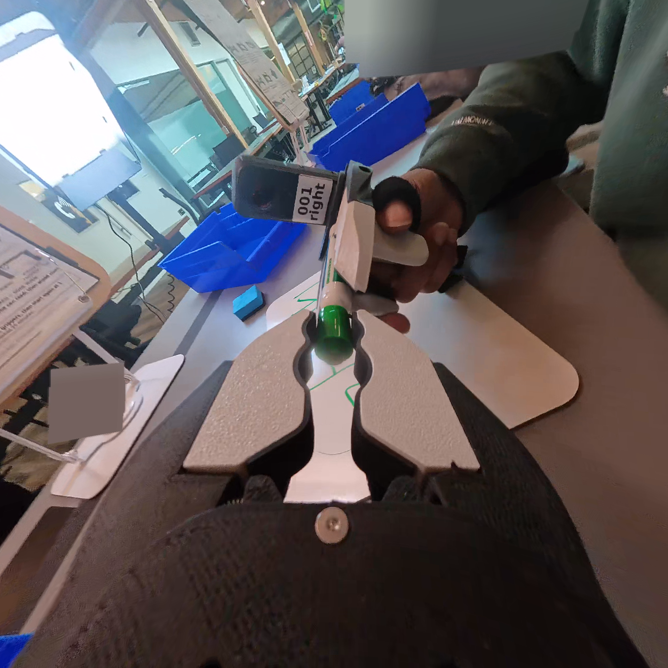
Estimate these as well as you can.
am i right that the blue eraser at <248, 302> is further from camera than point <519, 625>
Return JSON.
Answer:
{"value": true}
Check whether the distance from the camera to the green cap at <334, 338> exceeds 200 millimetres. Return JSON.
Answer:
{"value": false}
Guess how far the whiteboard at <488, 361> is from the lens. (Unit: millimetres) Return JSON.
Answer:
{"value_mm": 204}
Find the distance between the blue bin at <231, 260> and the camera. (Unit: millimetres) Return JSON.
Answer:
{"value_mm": 495}
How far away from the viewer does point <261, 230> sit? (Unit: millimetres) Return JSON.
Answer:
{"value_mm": 695}
